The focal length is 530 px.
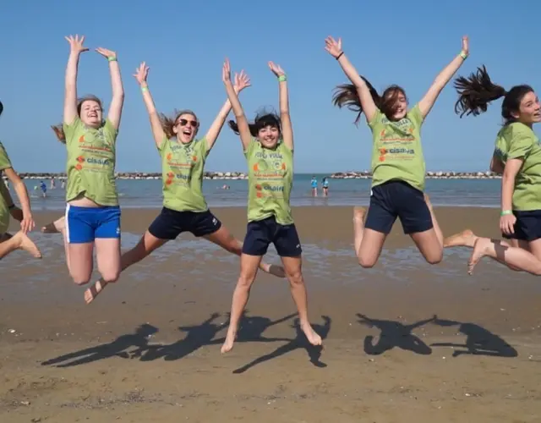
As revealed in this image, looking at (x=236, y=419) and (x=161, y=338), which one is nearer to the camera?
(x=236, y=419)

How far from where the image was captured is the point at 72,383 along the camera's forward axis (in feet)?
16.7

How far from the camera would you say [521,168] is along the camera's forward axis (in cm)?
552

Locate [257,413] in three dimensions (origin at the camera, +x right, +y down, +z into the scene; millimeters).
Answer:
(-109, 1675, 4418)

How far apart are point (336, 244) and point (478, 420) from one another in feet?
30.3

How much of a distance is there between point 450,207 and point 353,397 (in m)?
19.4

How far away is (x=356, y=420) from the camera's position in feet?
14.0

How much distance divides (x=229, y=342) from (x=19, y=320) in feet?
11.6

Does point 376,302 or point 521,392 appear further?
point 376,302

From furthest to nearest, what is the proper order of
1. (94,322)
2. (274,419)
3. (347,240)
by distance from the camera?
(347,240) → (94,322) → (274,419)

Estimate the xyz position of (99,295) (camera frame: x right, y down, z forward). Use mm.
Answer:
(-2724, 1339, 8461)

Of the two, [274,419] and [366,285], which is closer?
[274,419]

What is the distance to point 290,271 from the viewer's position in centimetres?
561

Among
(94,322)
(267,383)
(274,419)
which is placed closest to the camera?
(274,419)

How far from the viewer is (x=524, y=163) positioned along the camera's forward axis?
5492 millimetres

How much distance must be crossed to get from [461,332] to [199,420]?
3.93 metres

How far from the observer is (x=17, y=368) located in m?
5.52

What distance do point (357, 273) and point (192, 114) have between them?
5204 mm

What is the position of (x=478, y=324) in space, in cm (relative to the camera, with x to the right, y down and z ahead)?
(279, 151, 711)

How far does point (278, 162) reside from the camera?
5.59 meters

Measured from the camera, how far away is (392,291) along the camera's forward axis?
8781 mm

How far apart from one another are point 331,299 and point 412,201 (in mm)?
3317

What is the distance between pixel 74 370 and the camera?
18.0 feet
